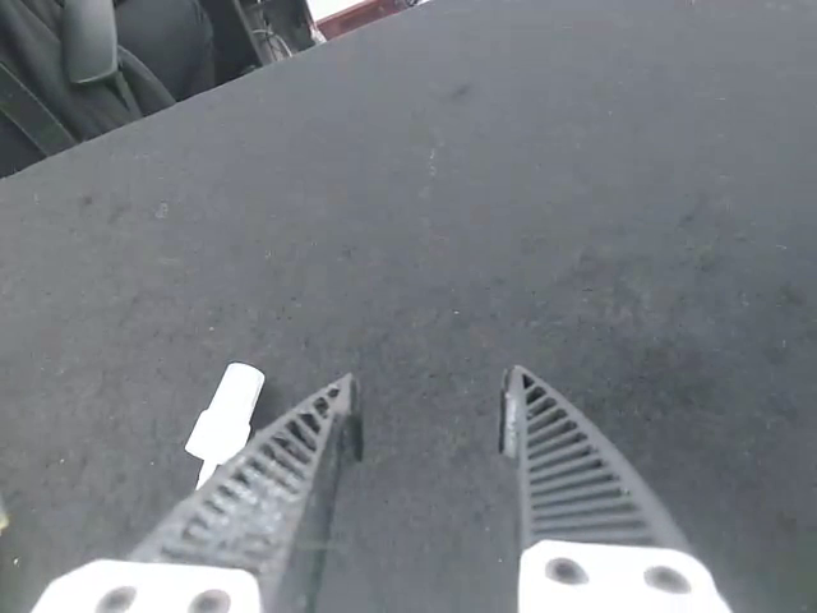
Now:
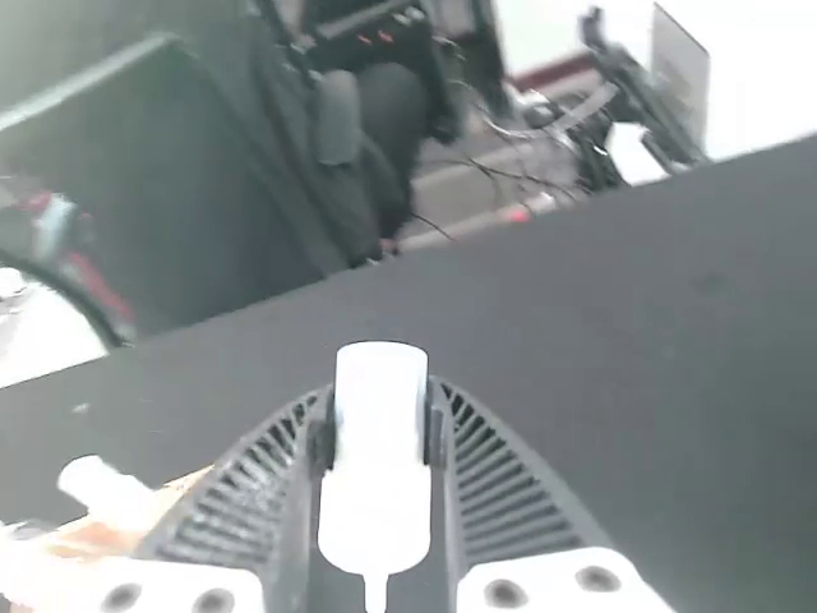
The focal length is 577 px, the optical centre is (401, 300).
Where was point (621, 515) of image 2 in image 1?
[386, 346]
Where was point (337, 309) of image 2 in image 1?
[54, 194]
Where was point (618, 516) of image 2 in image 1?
[383, 348]
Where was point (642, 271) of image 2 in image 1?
[405, 98]
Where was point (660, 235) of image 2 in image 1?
[422, 61]
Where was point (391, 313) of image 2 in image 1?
[121, 187]
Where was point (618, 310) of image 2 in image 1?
[380, 141]
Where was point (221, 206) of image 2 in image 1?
out of view
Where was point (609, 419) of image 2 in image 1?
[373, 251]
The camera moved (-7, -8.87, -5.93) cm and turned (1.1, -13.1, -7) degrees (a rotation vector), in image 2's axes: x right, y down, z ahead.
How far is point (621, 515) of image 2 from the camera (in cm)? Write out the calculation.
Match in image 1: (386, 346)
Lens distortion: small
Without the rotation = (386, 346) rotated by (-1.1, 13.1, 7) degrees = (513, 364)
Parallax in y = 364 − 515 = -151 px
Pixels from centre = 364 − 300 = 64 px
Depth = (focal length × move down − pixels from centre × move ahead) / parallax = (577 × (-8.87) − 64 × (-5.93)) / (-151) = (-5117.99 − (-379.52)) / (-151) = -4738.47 / (-151) = 31.4 cm
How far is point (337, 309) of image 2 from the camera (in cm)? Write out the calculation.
Match in image 1: (54, 194)
Lens distortion: small
Without the rotation = (54, 194) rotated by (-1.1, 13.1, 7) degrees = (228, 185)
Parallax in y = 185 − 309 = -124 px
Pixels from centre = 185 − 300 = -115 px
Depth = (focal length × move down − pixels from centre × move ahead) / parallax = (577 × (-8.87) − (-115) × (-5.93)) / (-124) = (-5117.99 − 681.95) / (-124) = -5799.94 / (-124) = 46.8 cm
